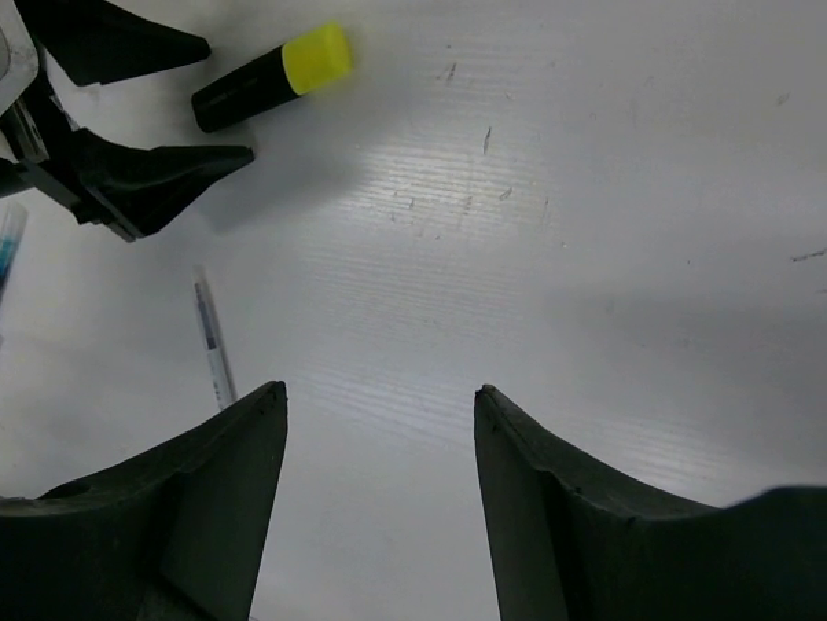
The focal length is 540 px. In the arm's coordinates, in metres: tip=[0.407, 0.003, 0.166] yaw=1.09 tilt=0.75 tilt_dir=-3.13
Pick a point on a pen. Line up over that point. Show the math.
Pen: at (17, 213)
Spot straight below the gripper: (506, 305)
Error right in the picture ≈ -0.394 m
Error up in the picture ≈ 0.042 m
Picture right, in the arm's axes = (cos(yaw), sin(yaw)) = (cos(1.09), sin(1.09)) = (0.462, 0.887)
Picture up, in the arm's axes = (-sin(yaw), cos(yaw)) = (-0.887, 0.462)
Move = error right * picture right + error up * picture up = -0.394 * (0.462, 0.887) + 0.042 * (-0.887, 0.462) = (-0.219, -0.330) m
Goal = tip + move = (0.407, 0.003) + (-0.219, -0.330) = (0.188, -0.327) m
Length of the move = sqrt((-0.219)^2 + (-0.330)^2) = 0.396 m
Lined up before the move (within 0.02 m)? 0.396 >= 0.02, so no
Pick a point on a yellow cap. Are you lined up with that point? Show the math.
Yellow cap: at (315, 55)
Spot straight below the gripper: (506, 305)
Error right in the picture ≈ -0.101 m
Error up in the picture ≈ 0.126 m
Picture right, in the arm's axes = (cos(yaw), sin(yaw)) = (cos(1.09), sin(1.09)) = (0.462, 0.887)
Picture up, in the arm's axes = (-sin(yaw), cos(yaw)) = (-0.887, 0.462)
Move = error right * picture right + error up * picture up = -0.101 * (0.462, 0.887) + 0.126 * (-0.887, 0.462) = (-0.158, -0.031) m
Goal = tip + move = (0.407, 0.003) + (-0.158, -0.031) = (0.249, -0.028) m
Length of the move = sqrt((-0.158)^2 + (-0.031)^2) = 0.161 m
Lined up (within 0.02 m)? 0.161 >= 0.02, so no
